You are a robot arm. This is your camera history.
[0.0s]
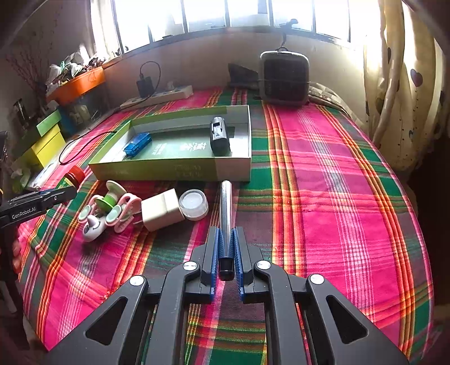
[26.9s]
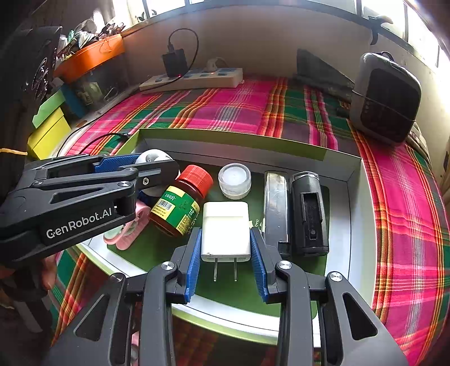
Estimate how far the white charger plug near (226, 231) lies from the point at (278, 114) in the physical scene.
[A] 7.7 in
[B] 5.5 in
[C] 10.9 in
[A]
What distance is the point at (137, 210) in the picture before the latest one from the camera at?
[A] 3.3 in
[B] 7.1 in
[B]
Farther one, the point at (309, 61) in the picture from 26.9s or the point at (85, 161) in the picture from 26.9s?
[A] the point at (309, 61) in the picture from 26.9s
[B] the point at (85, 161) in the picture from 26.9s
[A]
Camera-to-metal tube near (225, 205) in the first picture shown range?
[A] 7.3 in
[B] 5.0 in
[B]
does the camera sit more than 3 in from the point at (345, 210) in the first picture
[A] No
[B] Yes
[B]
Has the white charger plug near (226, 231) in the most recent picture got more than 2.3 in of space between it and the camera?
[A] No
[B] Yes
[B]
